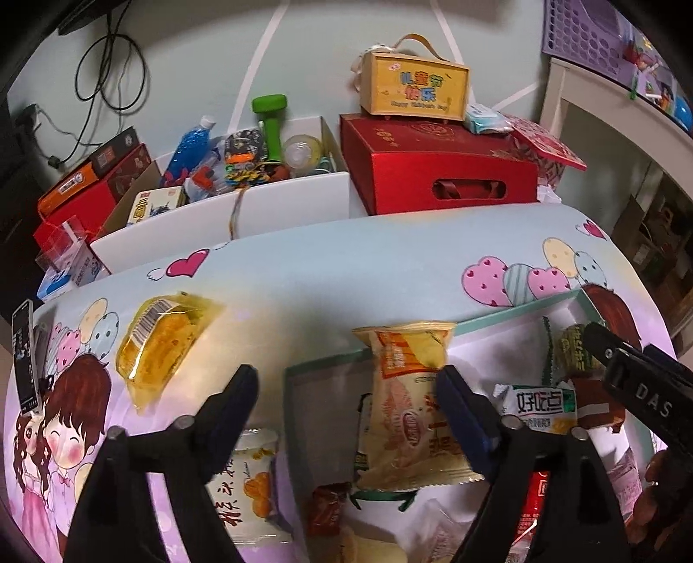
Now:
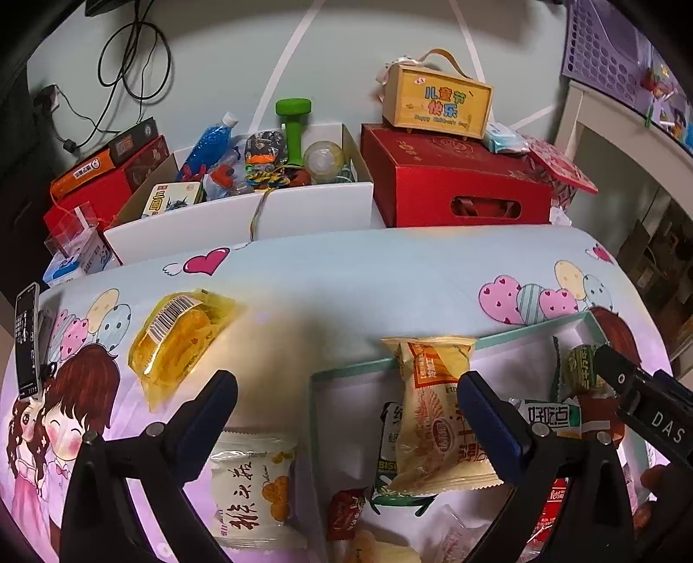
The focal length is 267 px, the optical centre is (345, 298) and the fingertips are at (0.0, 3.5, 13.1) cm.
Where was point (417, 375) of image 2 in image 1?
[384, 366]
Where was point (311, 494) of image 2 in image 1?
[290, 490]
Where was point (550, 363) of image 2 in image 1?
[541, 345]
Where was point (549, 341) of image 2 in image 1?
[540, 322]
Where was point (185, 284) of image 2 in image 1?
[167, 288]
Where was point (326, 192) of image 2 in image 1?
[302, 185]
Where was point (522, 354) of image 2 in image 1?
[510, 338]
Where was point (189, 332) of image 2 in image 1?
[170, 334]
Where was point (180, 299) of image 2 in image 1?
[159, 302]
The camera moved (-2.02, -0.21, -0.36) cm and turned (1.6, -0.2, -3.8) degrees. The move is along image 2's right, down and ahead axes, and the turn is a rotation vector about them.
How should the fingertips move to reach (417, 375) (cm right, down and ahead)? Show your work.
Match in image 1: (384, 366)
Lens distortion: small
With the camera's turn undone = (384, 366) rotated by (-1.6, 0.2, 3.8) degrees = (380, 377)
Parallax in x = 380 - 417 = -37 px
Pixels from centre = 380 - 345 = 35 px
Depth = (focal length * move right - pixels from centre * move ahead) / parallax = (267 * (-2.02) - 35 * (-0.36)) / (-37) = (-539.34 - (-12.6)) / (-37) = -526.74 / (-37) = 14.2 cm
Right of the camera: about 4.0 cm
Down from the camera: about 4.4 cm
From the fingertips = (right, down, depth) - fingertips = (4.0, 4.4, 14.2) - (0.0, 3.5, 13.1) = (4.0, 0.9, 1.1) cm
Would closing now pinch that exact spot? maybe
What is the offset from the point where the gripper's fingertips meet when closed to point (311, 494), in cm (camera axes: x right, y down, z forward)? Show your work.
Match in image 1: (290, 490)
Lens distortion: too large to triangulate
Estimated depth: about 14.1 cm
Right of the camera: about -2.2 cm
Down from the camera: about 13.1 cm
From the fingertips = (right, down, depth) - fingertips = (-2.2, 13.1, 14.1) - (0.0, 3.5, 13.1) = (-2.2, 9.6, 1.0) cm
Would closing now pinch that exact spot? no
